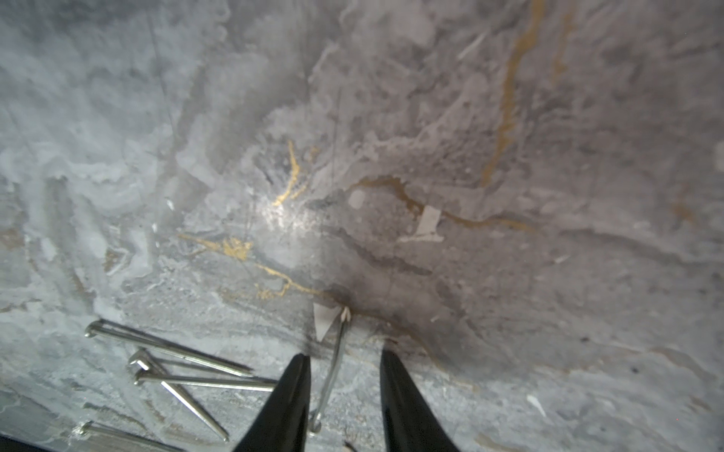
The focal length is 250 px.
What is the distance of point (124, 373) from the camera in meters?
0.134

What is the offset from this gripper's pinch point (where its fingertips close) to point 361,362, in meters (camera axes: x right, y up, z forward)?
(0.003, 0.001, 0.003)

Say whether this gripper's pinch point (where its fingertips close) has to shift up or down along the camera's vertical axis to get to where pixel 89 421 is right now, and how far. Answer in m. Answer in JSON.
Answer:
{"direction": "down", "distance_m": 0.075}

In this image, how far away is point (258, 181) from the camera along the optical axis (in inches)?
2.79

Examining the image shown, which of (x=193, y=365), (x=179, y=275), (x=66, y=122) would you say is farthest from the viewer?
(x=193, y=365)

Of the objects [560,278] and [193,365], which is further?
[193,365]

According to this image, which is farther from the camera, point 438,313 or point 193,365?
point 193,365

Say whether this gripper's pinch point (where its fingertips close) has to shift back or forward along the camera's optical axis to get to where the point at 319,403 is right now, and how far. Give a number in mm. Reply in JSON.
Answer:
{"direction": "forward", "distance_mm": 21}

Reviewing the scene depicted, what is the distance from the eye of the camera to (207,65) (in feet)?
0.194

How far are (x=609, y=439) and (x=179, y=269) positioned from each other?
171 millimetres

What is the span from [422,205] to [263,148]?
0.044 metres

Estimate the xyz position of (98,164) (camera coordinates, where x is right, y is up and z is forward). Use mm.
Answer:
(-77, 17, 77)

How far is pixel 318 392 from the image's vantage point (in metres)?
0.113

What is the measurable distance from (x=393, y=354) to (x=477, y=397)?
0.124 feet

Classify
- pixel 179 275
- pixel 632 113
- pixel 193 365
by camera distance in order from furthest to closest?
1. pixel 193 365
2. pixel 179 275
3. pixel 632 113

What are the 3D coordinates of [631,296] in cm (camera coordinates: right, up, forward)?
(7.6, -1.8, 6.8)

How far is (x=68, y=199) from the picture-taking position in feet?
0.279

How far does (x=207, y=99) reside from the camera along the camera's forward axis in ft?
0.206

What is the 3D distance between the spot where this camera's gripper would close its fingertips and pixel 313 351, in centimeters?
1.7

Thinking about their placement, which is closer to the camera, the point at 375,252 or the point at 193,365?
the point at 375,252

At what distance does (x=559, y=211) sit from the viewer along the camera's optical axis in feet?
0.201

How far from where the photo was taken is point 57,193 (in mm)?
85

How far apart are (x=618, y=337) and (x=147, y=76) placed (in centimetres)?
14.6

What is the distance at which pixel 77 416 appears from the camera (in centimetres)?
17.2

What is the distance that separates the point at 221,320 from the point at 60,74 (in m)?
0.084

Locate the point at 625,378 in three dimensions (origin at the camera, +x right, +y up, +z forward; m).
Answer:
(0.088, -0.046, 0.081)

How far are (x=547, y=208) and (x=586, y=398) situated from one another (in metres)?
0.074
